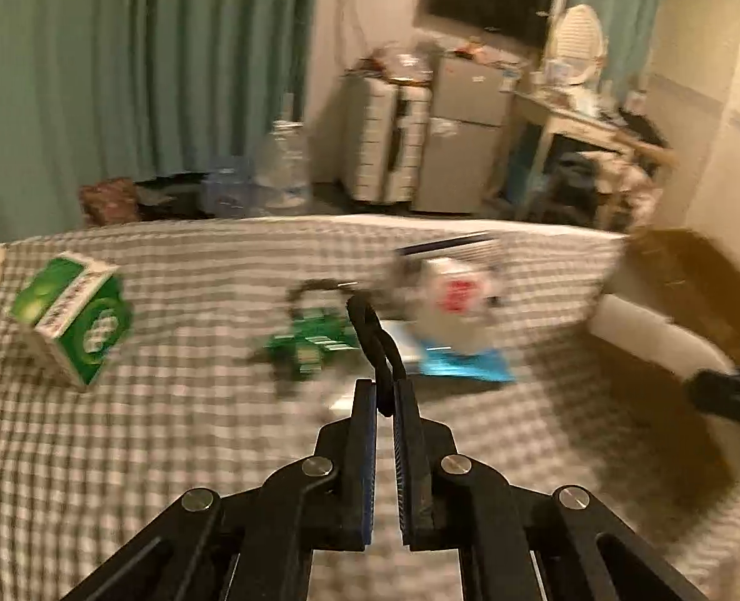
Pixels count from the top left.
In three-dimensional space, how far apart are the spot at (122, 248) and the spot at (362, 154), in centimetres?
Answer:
135.9 cm
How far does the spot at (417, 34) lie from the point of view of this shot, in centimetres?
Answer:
158.1 cm
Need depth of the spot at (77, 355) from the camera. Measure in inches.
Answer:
9.7 in
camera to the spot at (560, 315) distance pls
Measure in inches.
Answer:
17.1 in
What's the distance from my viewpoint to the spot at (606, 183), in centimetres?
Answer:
140.8 cm
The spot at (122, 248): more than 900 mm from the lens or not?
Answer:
No
